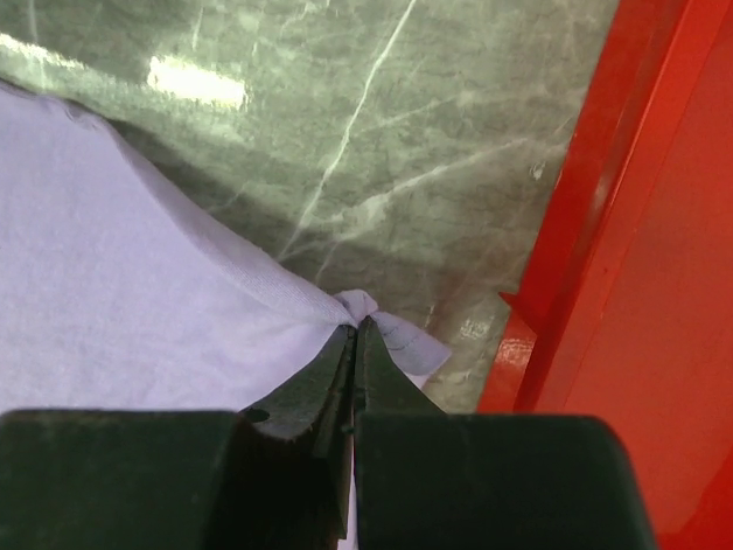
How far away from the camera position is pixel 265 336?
0.22 m

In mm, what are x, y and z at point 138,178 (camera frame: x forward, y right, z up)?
(200, -99, 42)

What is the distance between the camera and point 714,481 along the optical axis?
29.0 cm

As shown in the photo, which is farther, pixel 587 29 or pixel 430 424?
pixel 587 29

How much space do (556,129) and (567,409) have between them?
0.516ft

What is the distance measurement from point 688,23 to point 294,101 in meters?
0.14

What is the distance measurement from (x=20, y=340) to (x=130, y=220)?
0.281 ft

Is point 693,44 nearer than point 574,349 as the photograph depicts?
Yes

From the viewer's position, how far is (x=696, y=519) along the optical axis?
0.30m

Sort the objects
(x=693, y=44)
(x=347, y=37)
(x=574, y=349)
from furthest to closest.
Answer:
1. (x=347, y=37)
2. (x=574, y=349)
3. (x=693, y=44)

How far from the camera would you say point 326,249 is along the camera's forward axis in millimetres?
224

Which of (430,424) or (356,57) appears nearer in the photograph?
(430,424)

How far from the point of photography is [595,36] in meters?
0.20

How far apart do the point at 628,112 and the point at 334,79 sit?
0.12 m

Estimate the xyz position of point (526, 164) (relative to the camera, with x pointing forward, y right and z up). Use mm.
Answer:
(219, 77, 53)

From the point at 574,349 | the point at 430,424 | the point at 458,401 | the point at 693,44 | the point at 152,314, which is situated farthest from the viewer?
the point at 458,401

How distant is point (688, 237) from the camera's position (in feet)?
0.78

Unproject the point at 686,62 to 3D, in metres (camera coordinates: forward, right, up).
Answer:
(0.135, 0.097, 0.064)

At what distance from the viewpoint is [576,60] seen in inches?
8.11

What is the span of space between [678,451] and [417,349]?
0.22 meters

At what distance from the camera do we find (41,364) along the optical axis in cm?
22.9

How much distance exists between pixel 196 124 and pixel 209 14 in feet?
0.15

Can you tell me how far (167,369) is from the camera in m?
0.23
